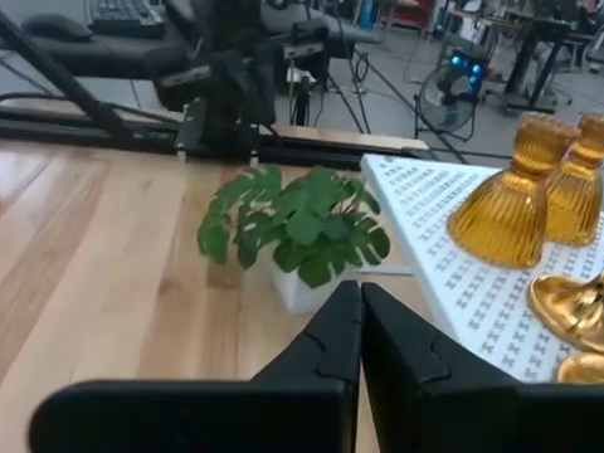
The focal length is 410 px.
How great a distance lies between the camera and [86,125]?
626 mm

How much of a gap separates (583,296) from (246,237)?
0.826 feet

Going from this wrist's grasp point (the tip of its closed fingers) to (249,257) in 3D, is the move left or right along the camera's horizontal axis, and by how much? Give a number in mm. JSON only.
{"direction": "left", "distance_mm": 60}

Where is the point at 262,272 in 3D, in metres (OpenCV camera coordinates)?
(-0.041, 0.049, 0.436)

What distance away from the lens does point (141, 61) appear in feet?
2.766

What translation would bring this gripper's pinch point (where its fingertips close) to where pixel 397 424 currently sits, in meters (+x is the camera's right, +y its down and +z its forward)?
(0.001, 0.015, -0.038)

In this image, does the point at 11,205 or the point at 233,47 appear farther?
the point at 11,205

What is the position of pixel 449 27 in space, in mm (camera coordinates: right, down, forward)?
(1551, -2089, 4229)

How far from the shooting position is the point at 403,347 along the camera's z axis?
0.224 feet

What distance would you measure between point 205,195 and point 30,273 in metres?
0.220

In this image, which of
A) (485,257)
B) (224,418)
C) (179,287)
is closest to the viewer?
(224,418)

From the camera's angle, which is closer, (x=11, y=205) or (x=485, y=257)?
(x=485, y=257)

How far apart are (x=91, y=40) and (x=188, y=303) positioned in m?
0.691

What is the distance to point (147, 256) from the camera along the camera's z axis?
1.420 ft

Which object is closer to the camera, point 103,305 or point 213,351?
point 213,351

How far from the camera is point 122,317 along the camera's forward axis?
1.187 ft

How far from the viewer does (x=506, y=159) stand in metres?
3.170

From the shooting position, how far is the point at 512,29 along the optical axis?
152.80 inches

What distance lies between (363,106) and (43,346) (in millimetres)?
3755

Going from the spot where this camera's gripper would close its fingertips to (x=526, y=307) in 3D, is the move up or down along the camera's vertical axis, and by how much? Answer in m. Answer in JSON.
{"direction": "down", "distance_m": 0.029}

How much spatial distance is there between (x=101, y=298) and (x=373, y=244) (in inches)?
9.74

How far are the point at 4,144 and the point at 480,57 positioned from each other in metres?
3.833

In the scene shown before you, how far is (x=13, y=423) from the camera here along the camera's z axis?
0.277 m

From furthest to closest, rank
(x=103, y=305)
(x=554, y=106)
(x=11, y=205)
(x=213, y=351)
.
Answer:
1. (x=554, y=106)
2. (x=11, y=205)
3. (x=103, y=305)
4. (x=213, y=351)

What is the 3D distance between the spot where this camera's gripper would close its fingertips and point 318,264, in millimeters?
211

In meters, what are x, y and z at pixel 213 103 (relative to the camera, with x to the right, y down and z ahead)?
(-0.128, -0.177, 0.602)

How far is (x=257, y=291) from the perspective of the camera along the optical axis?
1.352 ft
